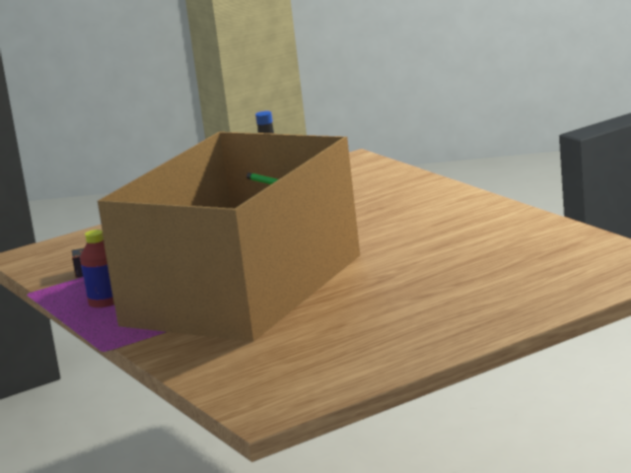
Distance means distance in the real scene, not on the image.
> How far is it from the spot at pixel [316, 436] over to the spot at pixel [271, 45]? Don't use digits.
three hundred ten centimetres
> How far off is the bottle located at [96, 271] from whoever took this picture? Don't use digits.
two hundred sixty-five centimetres
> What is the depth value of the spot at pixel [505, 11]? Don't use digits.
five hundred twelve centimetres
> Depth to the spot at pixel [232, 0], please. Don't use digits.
five hundred two centimetres
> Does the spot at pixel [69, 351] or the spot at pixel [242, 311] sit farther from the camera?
the spot at pixel [69, 351]
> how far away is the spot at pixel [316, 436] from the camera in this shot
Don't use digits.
two hundred eighteen centimetres
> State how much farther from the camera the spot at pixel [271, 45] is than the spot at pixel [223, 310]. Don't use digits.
two hundred sixty-eight centimetres
